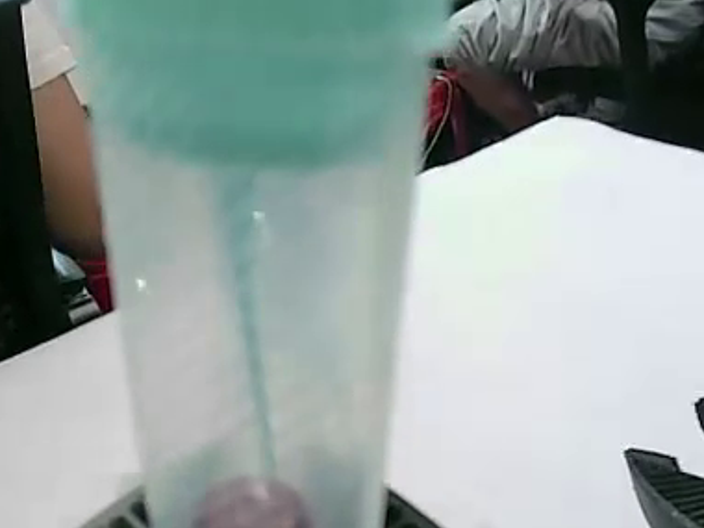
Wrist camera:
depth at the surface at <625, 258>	21.0 inches
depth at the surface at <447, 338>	18.5 inches
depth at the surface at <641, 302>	19.1 inches
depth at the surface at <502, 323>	18.9 inches
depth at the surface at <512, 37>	71.1 inches
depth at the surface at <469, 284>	20.5 inches
